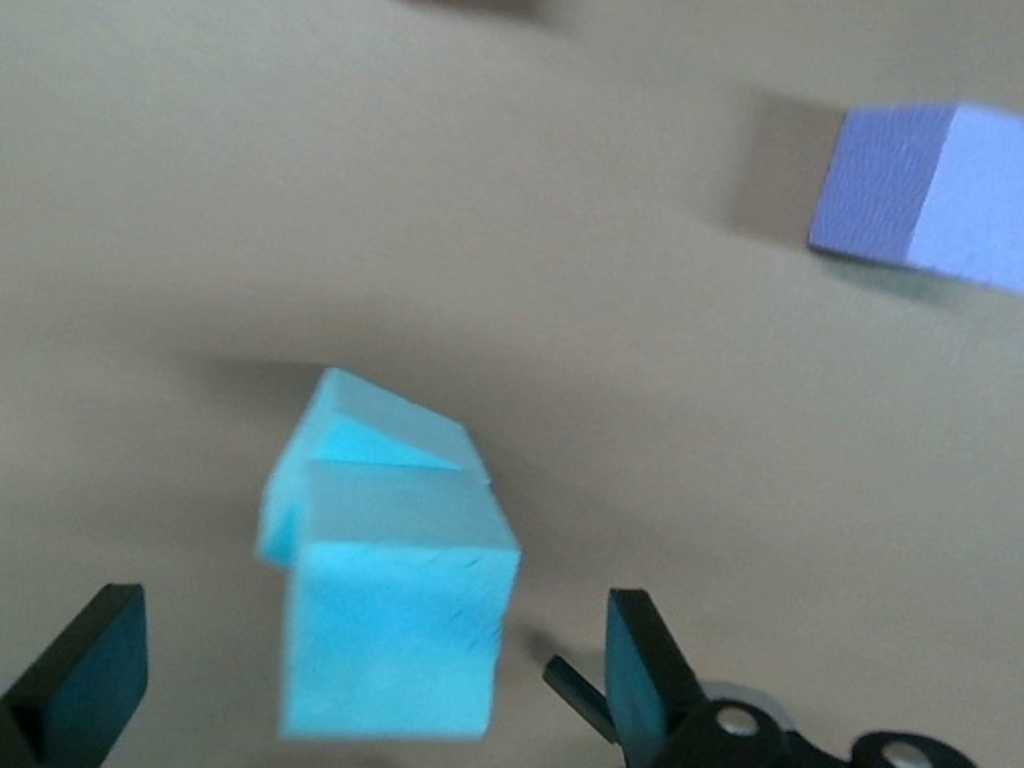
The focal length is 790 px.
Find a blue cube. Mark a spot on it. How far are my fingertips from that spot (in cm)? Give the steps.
Where the fingertips would meet: at (379, 606), depth ≈ 16.4 cm
Blue cube: at (950, 188), depth ≈ 27.5 cm
Ahead = object depth - fingertip depth = 27.5 - 16.4 = 11.1 cm
Right of the fingertips ≈ 19.6 cm
Down from the fingertips ≈ -10.5 cm
Distance = √(ahead² + right² + down²) = √(11.1² + 19.6² + (-10.5)²) = 24.9 cm
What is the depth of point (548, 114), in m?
0.32
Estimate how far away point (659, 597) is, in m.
0.37
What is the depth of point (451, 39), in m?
0.30
